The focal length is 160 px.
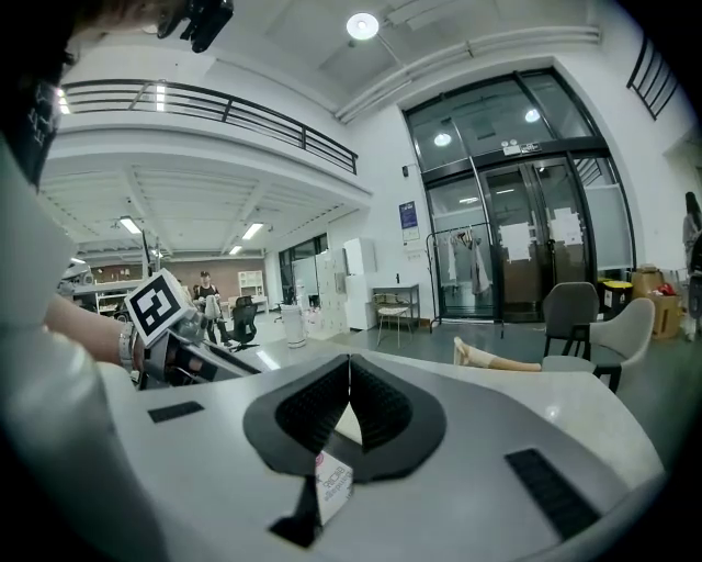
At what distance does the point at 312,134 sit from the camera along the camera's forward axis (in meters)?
2.391

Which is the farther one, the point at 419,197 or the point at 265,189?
the point at 419,197

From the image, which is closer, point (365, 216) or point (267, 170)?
point (267, 170)

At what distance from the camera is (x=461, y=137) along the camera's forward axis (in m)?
2.079

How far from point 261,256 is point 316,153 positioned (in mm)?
3897

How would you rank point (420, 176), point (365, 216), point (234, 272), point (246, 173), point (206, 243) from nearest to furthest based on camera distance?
point (246, 173)
point (420, 176)
point (365, 216)
point (206, 243)
point (234, 272)

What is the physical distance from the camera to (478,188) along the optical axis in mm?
2047

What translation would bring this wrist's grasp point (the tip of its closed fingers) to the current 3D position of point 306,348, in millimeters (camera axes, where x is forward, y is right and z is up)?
(543, -186, -247)

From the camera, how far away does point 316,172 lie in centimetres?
213.0

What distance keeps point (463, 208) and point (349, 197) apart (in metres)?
1.903

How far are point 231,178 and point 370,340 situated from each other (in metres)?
3.151

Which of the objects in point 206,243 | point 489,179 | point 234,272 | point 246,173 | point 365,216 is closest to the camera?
point 246,173

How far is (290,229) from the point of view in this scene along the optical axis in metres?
4.571

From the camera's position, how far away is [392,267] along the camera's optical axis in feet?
9.575

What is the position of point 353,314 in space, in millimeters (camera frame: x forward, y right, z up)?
(2990, 20, -688)

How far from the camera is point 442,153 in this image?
2.358 metres

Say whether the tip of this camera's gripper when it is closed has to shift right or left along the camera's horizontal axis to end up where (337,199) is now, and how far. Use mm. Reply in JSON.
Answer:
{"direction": "left", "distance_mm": 254}

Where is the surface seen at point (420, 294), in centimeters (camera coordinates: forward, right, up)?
(260.6, 111.7, -29.3)

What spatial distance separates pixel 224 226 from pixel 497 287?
5631mm

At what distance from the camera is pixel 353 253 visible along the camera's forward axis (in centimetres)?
303.5

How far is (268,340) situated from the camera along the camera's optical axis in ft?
10.731

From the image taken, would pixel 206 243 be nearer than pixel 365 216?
No

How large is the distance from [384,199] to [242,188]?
246.1 cm

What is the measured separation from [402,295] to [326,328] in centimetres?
193.4

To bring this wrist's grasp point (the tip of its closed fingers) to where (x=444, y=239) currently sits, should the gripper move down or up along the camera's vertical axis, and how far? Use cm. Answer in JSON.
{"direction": "up", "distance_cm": 65.2}

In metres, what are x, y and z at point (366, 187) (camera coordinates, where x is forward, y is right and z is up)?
(2.913, 0.269, 1.699)

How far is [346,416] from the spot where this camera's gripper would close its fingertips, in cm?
18.5
